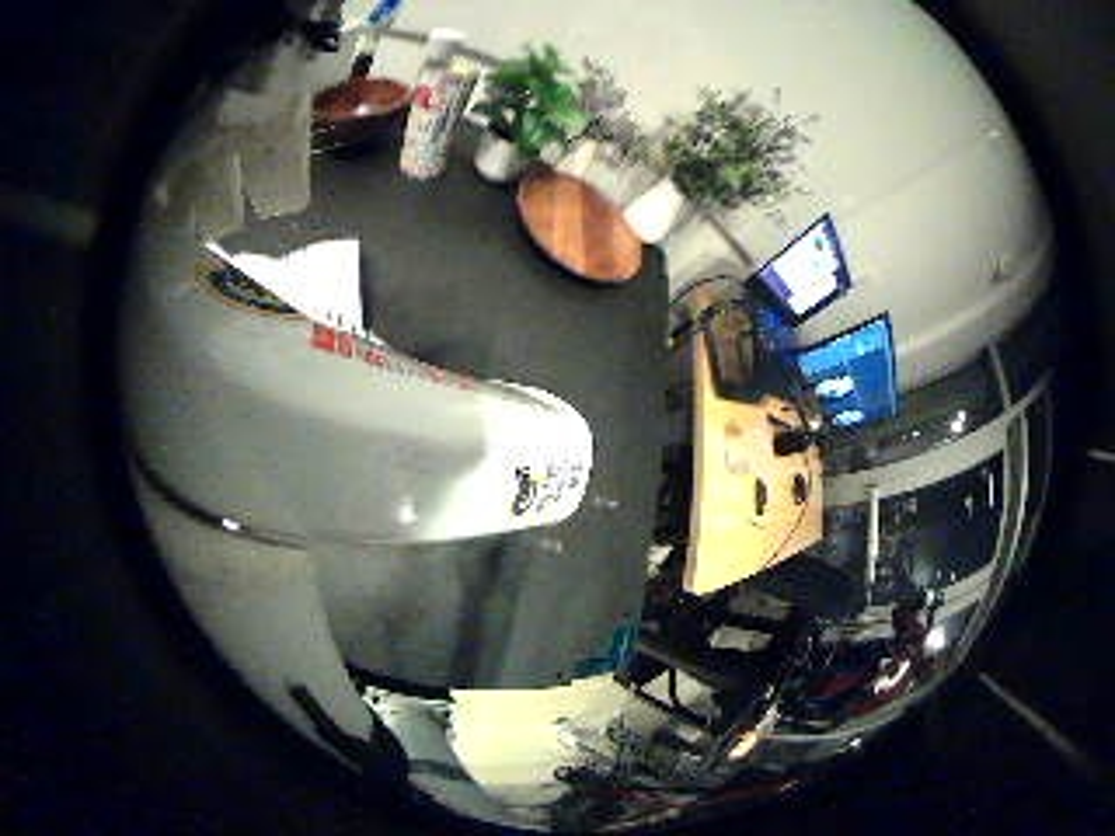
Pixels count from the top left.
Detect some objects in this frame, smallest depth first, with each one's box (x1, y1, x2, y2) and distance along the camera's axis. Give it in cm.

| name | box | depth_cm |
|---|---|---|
| green potted plant | [627, 91, 808, 240] | 33.3 |
| round wooden plate | [519, 171, 641, 282] | 41.9 |
| computer monitor | [756, 216, 850, 324] | 50.7 |
| wooden desk | [683, 338, 822, 596] | 52.2 |
| black computer mouse | [791, 474, 808, 505] | 72.5 |

